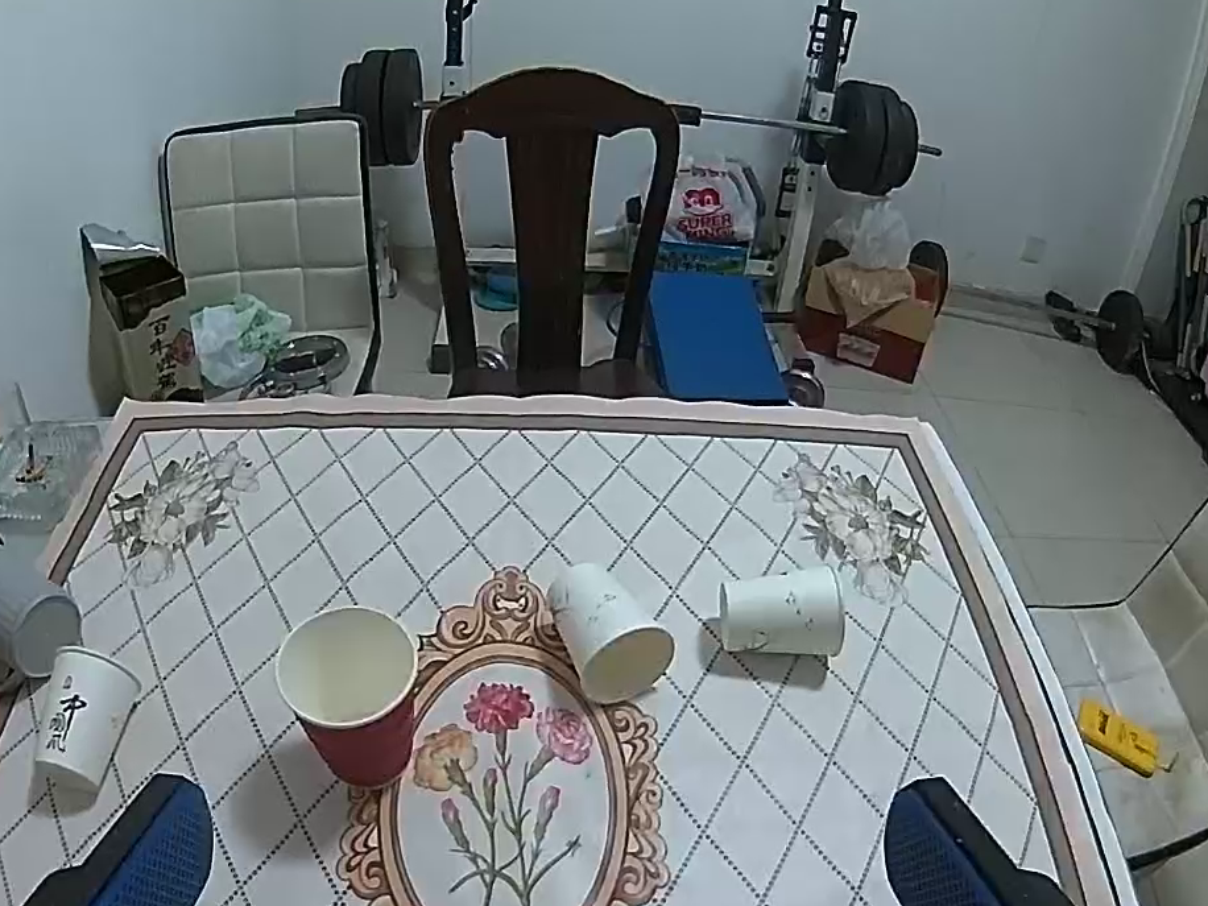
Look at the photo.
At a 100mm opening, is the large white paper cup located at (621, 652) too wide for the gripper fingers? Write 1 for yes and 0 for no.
0
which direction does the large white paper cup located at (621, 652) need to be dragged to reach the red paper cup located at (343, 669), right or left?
Left
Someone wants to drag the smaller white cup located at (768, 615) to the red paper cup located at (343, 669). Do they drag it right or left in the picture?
Left
